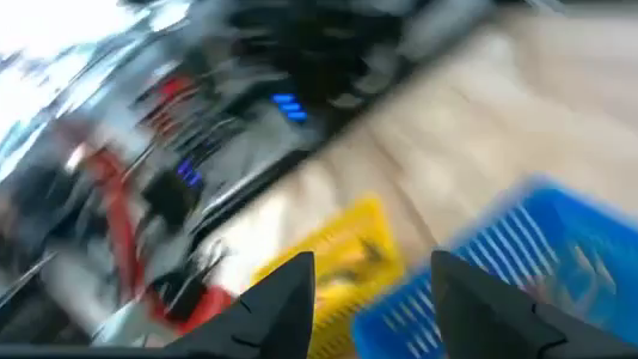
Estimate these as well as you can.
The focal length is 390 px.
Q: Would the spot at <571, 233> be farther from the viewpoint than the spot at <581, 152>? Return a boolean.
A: False
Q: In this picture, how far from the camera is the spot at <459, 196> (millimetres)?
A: 366 mm
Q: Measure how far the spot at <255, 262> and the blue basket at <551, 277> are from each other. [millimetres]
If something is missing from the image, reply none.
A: 407 mm
